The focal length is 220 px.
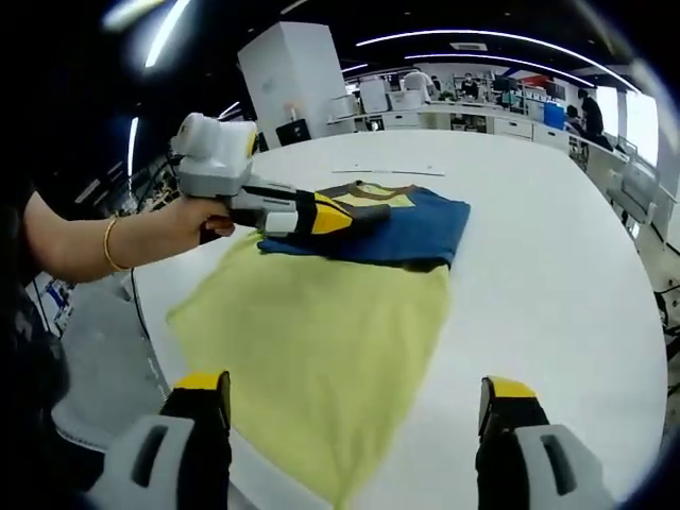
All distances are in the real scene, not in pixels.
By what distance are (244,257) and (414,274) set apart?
0.872 feet

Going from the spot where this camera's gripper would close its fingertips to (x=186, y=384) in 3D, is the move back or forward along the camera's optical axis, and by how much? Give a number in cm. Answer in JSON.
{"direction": "back", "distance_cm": 5.5}

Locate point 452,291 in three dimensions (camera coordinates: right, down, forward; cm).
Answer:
(10.0, 1.9, 20.6)

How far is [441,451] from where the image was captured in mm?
108

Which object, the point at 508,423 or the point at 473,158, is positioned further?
the point at 473,158

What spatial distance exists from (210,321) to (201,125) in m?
0.231

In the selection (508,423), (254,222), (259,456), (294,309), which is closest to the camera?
(508,423)

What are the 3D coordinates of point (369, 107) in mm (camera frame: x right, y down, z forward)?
(207, -1806, 1982)

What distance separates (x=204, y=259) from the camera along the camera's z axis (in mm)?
381

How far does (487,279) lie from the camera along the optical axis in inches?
8.01

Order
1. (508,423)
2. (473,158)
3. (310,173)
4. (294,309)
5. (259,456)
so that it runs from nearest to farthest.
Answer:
(508,423) < (259,456) < (294,309) < (473,158) < (310,173)

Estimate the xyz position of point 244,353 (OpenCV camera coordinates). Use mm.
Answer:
(-109, 84, 204)

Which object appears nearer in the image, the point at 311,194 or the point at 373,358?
the point at 373,358

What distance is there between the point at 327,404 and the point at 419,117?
8.100 feet

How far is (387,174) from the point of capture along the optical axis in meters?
0.471

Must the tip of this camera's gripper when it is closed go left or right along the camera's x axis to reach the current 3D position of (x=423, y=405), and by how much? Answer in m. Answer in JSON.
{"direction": "right", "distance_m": 0.042}

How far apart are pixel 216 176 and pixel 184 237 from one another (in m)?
0.073

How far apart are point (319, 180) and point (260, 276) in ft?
1.152

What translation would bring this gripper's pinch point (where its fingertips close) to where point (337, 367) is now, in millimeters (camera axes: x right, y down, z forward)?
(-22, 24, 48)

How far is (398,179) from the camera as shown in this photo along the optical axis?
43.7 centimetres

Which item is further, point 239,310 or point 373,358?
point 239,310

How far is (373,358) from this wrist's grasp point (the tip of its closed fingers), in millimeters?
50

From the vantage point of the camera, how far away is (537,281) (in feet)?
0.598

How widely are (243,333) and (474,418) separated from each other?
0.235 m

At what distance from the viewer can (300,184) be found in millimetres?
548

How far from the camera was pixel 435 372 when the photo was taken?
0.505 feet

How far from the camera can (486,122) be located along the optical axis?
10.443ft
